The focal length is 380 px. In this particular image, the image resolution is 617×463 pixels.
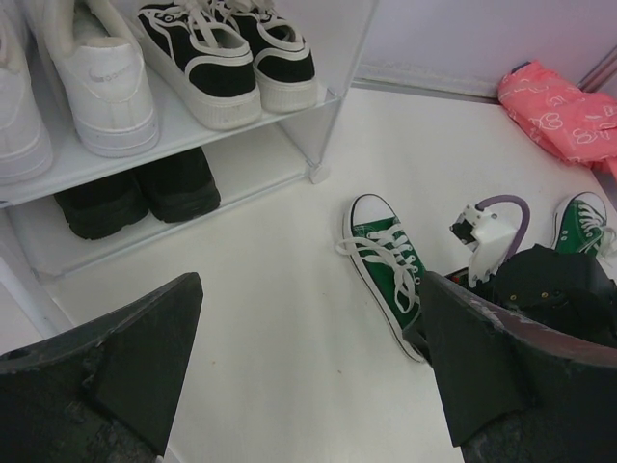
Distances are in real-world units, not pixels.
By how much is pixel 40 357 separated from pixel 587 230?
2.585 ft

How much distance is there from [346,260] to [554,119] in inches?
22.45

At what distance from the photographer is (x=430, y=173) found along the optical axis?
2.249 feet

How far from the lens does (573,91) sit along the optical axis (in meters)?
0.809

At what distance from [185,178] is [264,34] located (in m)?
0.190

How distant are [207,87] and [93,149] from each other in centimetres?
12.6

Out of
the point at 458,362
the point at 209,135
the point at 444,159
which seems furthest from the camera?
the point at 444,159

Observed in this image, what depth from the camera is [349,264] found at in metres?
0.548

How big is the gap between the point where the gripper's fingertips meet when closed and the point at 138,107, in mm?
274

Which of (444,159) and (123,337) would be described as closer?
(123,337)

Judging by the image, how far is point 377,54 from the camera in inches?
29.87

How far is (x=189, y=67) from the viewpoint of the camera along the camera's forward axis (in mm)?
383

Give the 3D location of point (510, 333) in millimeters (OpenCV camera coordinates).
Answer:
(45, 23, 85)

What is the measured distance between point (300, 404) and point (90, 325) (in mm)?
390

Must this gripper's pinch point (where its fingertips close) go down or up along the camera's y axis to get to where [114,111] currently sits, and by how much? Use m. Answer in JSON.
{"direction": "up", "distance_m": 0.122}

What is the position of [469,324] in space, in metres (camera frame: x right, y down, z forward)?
(0.042, 0.025, 0.101)

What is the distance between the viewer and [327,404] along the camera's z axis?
0.445 m

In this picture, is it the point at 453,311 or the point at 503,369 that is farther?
the point at 453,311

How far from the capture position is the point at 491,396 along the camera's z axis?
0.291ft

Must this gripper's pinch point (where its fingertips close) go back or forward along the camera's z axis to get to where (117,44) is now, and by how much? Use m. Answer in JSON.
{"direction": "forward", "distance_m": 0.140}

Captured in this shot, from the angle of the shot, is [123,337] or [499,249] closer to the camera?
[123,337]

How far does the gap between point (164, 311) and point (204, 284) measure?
38.2 centimetres

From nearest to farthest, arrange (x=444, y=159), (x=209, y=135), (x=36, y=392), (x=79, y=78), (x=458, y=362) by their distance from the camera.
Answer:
(x=36, y=392), (x=458, y=362), (x=79, y=78), (x=209, y=135), (x=444, y=159)

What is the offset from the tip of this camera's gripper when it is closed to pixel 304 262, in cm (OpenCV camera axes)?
(-1.2, 2.6, 38.0)

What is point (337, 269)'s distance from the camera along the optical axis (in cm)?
53.8

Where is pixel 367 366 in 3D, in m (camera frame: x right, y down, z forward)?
(0.068, 0.173, 0.480)

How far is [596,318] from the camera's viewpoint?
268mm
